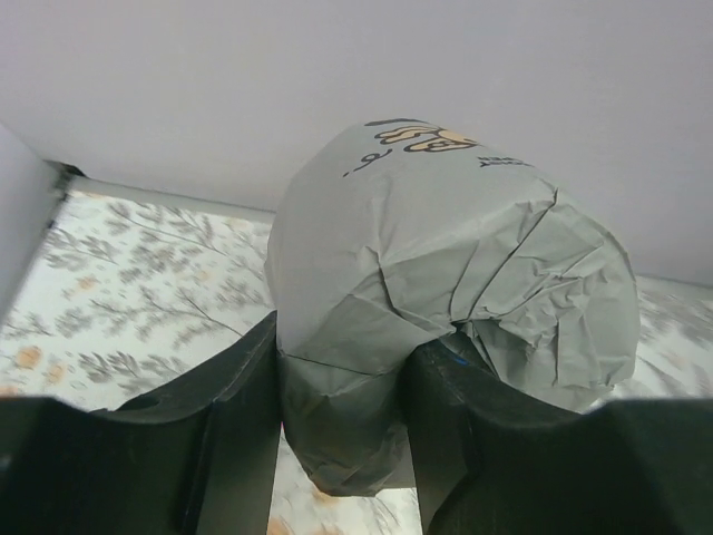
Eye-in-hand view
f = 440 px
distance camera to pixel [608, 184] (cm): 29
which nearer pixel [210, 212] vs pixel [450, 418]: pixel [450, 418]
sensor-to-pixel [222, 142] distance (cm): 33
farther one between pixel [504, 280] and pixel [450, 404]: pixel [504, 280]
lens-to-pixel [369, 35] distance (cm): 23
